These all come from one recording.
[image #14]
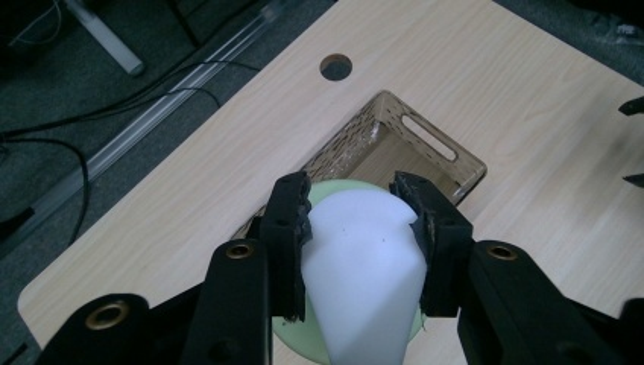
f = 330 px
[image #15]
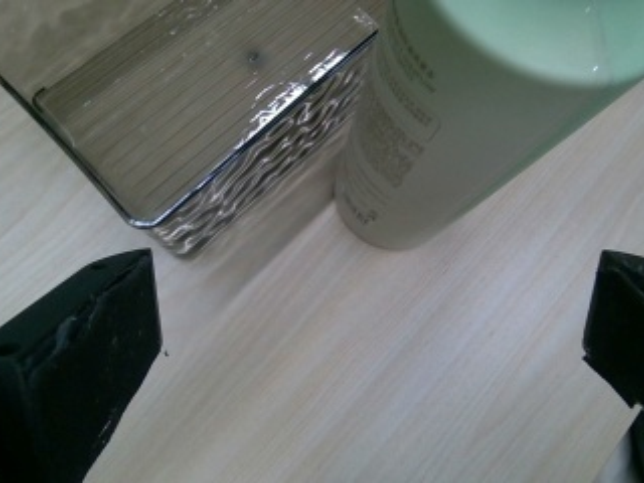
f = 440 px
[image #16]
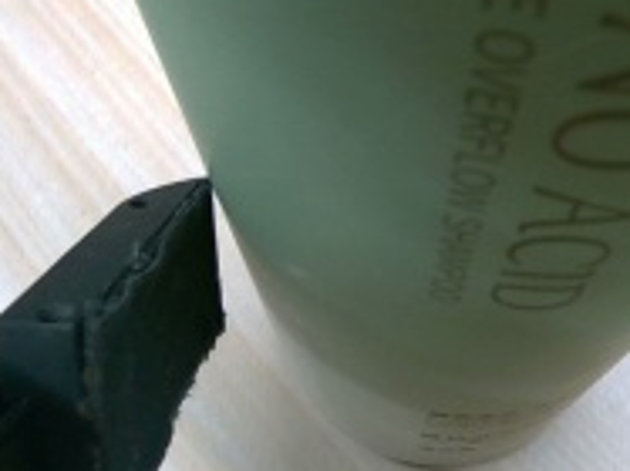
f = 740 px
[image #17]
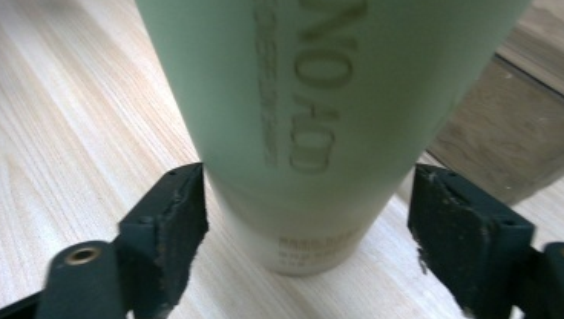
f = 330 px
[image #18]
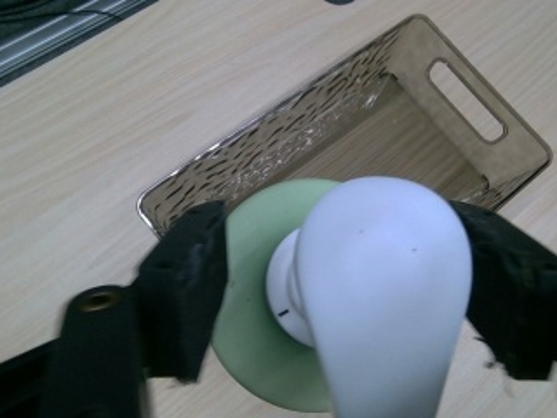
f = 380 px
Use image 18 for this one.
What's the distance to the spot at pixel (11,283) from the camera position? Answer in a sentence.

Looking through the camera, the spot at pixel (11,283) is about 0.307 m away.

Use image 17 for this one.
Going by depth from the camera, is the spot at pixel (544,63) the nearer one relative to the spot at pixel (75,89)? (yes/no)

yes

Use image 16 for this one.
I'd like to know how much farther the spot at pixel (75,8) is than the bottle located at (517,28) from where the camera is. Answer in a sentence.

The camera's distance to the spot at pixel (75,8) is greater than its distance to the bottle located at (517,28) by 0.194 m.

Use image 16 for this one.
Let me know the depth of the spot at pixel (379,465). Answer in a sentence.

The camera sees the spot at pixel (379,465) at a depth of 0.167 m.

